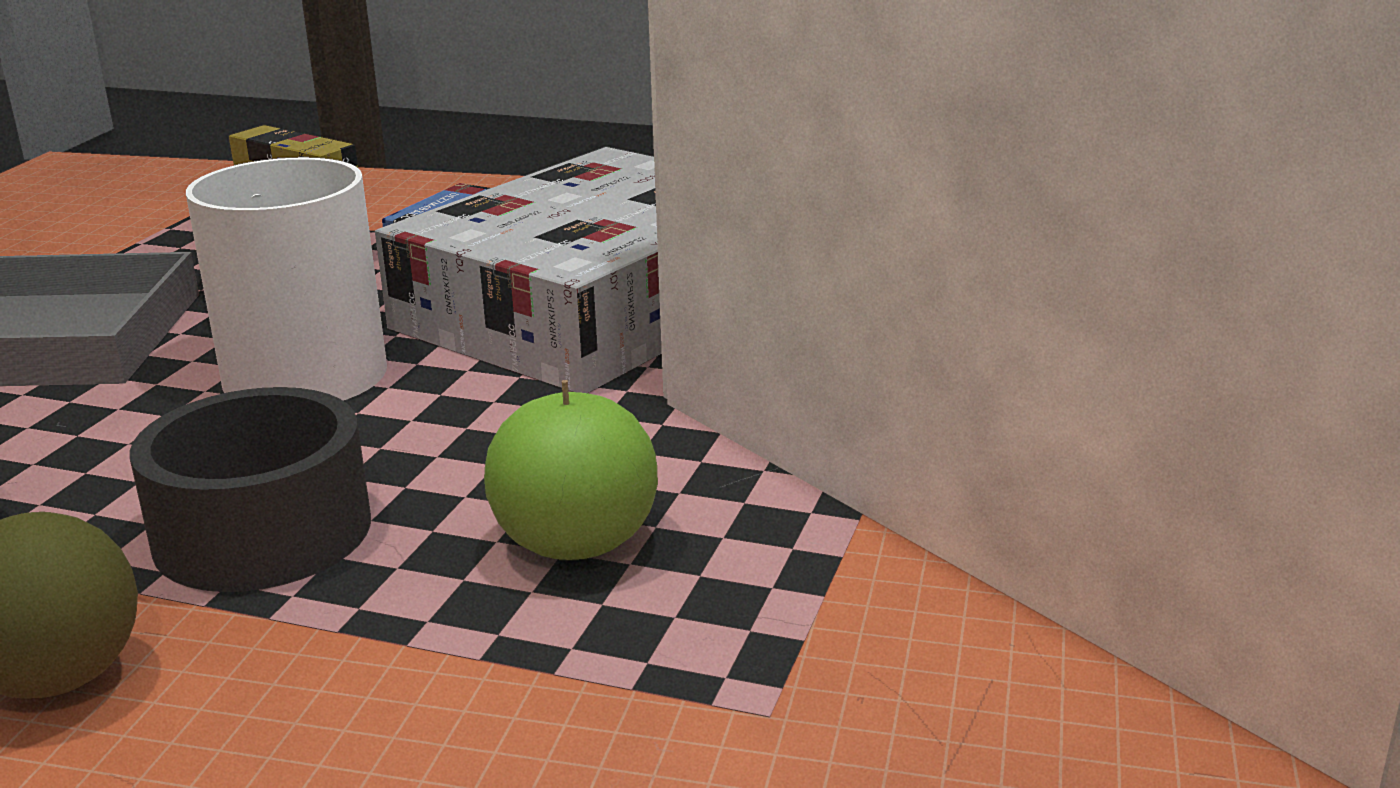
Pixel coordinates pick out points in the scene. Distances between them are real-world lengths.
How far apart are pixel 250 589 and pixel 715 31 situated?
302 millimetres

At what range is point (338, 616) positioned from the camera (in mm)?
566

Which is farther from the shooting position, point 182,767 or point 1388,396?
point 182,767

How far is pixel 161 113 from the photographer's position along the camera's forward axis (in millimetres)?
4167

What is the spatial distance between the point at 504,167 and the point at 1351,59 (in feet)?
10.872

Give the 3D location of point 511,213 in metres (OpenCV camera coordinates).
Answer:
(-0.107, -0.103, 0.817)

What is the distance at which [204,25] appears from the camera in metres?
4.263

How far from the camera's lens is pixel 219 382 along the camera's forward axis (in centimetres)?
76.5

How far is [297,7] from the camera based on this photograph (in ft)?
13.561

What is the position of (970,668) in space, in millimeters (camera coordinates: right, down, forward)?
(99, 101, 527)

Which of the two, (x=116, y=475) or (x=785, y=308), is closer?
(x=785, y=308)

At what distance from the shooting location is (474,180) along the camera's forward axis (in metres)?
1.077

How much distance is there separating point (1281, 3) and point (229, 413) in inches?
17.91

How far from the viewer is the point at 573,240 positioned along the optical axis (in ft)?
2.539

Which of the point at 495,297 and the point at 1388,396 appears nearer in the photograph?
the point at 1388,396

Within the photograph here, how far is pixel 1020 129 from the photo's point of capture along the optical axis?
0.495 m

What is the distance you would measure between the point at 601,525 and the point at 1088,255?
0.702ft
